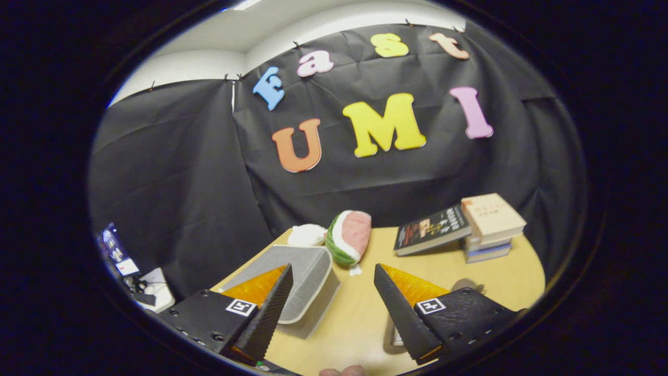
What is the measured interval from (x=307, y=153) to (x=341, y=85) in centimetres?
48.2

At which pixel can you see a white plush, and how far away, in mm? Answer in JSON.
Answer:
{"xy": [307, 235], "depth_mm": 644}

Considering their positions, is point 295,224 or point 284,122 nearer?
point 284,122

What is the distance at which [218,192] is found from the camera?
91.9 centimetres

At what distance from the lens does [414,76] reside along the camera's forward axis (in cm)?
58.0

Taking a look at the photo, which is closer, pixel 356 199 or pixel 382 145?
pixel 382 145

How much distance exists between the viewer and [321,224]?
1006 mm

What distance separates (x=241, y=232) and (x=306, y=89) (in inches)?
45.60

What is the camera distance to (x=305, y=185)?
0.974 metres

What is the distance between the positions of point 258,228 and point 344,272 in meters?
0.878

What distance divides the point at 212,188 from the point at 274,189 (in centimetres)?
45.2

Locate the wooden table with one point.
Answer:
(469, 271)

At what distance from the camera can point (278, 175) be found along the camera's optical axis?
1026 millimetres

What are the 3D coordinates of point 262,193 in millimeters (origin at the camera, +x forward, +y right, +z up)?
(1121, -545, -21)

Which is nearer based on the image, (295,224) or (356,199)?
(356,199)

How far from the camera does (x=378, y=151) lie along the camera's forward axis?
0.777 meters

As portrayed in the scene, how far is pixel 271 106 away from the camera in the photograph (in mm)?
917

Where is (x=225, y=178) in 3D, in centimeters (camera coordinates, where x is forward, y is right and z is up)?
(96.9, -78.7, 10.0)

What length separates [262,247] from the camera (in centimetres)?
111.8
